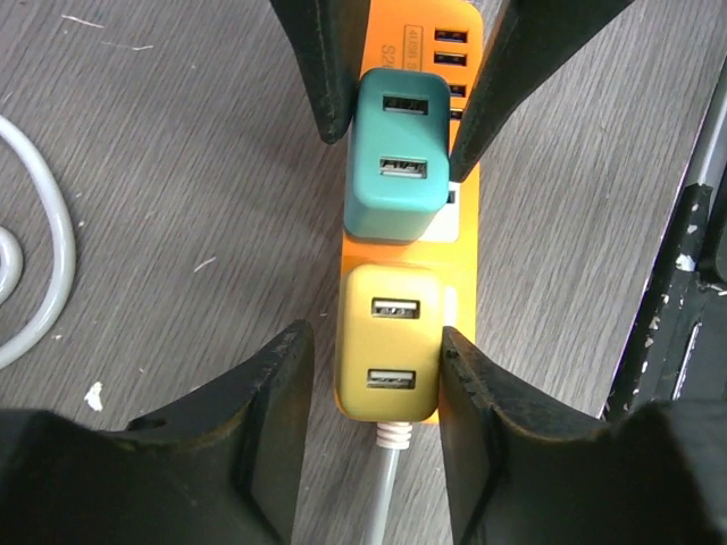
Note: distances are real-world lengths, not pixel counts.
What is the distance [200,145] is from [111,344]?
0.086 m

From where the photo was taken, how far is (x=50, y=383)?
0.619 ft

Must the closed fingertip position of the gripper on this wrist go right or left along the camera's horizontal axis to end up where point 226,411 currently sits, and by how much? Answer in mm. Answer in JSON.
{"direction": "left", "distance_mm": 25}

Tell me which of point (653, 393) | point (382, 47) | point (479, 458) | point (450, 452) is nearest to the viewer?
point (479, 458)

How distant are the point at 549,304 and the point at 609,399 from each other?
4.8 cm

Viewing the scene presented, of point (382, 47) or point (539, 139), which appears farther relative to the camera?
point (539, 139)

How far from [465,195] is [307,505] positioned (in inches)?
5.22

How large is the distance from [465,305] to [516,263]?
0.049 m

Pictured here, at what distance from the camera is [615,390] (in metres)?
0.206

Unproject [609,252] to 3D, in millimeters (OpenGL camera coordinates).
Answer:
(108, 9, -211)

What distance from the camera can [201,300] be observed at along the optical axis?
196 millimetres

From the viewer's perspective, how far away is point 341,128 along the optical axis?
13.7cm

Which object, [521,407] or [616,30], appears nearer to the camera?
[521,407]

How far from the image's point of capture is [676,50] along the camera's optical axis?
22.6 cm

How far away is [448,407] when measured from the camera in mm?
115

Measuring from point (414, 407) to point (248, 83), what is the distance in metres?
0.154

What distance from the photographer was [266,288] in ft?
0.652

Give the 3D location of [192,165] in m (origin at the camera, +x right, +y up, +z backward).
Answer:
(-0.070, 0.044, -0.202)

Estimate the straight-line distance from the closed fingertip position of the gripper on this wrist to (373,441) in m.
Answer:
0.066

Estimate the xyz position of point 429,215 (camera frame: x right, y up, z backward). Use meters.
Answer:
(0.018, 0.016, -0.133)

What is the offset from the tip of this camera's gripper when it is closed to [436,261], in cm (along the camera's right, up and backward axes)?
(2.3, 2.3, -2.4)

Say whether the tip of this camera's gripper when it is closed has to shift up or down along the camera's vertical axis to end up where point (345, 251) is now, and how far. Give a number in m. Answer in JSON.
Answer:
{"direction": "up", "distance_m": 0.026}

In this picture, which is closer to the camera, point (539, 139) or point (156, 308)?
point (156, 308)

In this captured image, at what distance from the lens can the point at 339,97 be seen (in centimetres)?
12.4

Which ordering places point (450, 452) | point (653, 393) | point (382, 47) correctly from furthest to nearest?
point (653, 393) > point (382, 47) > point (450, 452)

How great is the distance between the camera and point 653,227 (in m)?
0.214

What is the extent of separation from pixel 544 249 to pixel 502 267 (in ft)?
0.068
